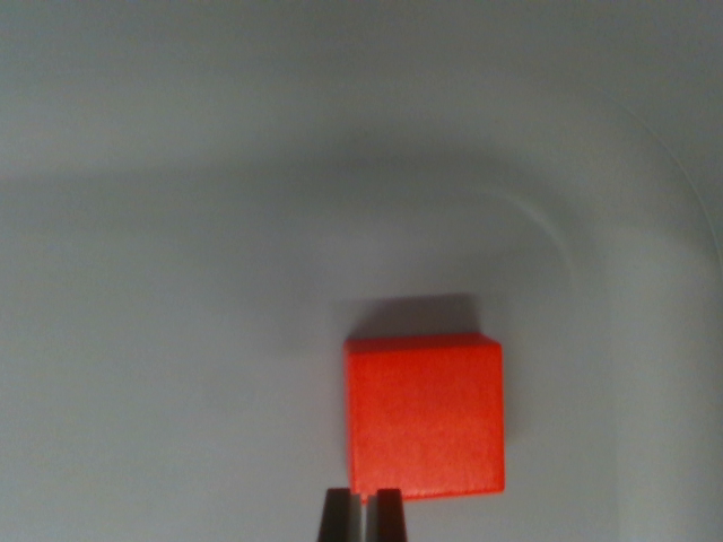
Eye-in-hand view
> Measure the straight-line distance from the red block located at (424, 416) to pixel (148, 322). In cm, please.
About 8.4 cm.
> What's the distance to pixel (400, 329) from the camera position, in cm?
About 21.1 cm.
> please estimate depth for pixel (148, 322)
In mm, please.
About 203 mm.
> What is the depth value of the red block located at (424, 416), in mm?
About 194 mm.
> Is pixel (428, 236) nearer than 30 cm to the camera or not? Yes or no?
Yes.
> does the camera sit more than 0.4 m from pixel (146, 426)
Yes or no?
No.
